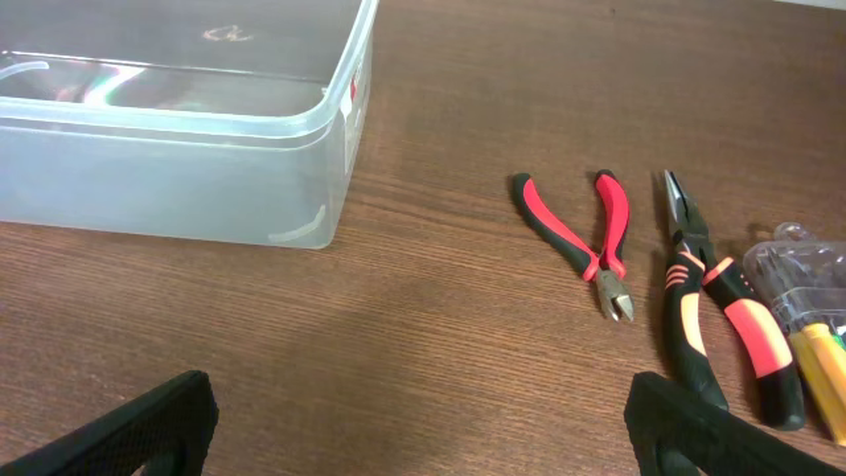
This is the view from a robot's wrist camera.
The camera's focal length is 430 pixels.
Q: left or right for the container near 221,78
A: left
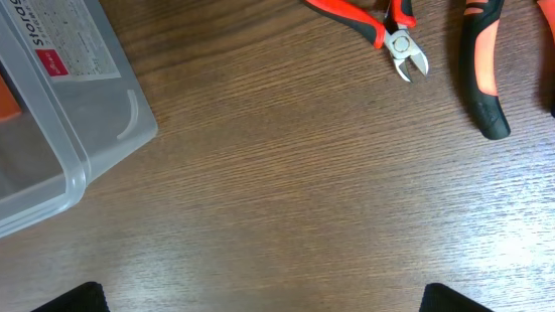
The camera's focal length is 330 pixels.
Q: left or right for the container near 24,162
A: left
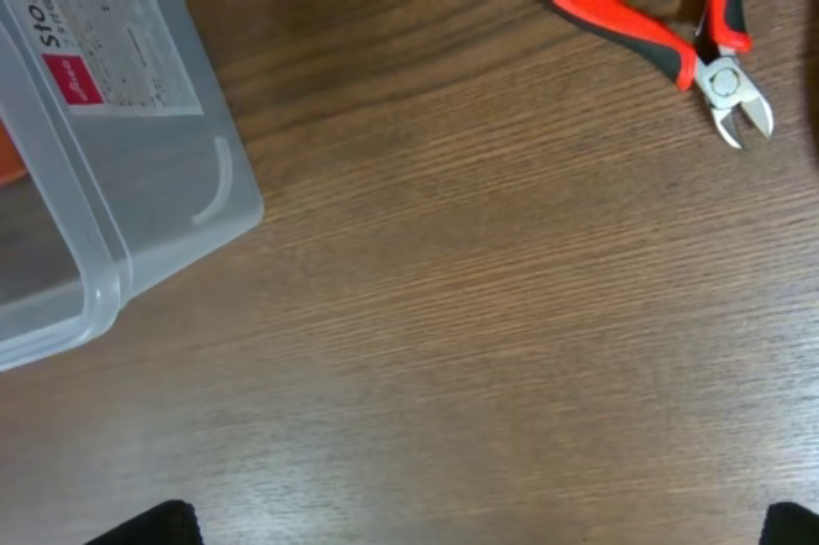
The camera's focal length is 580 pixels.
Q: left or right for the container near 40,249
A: left
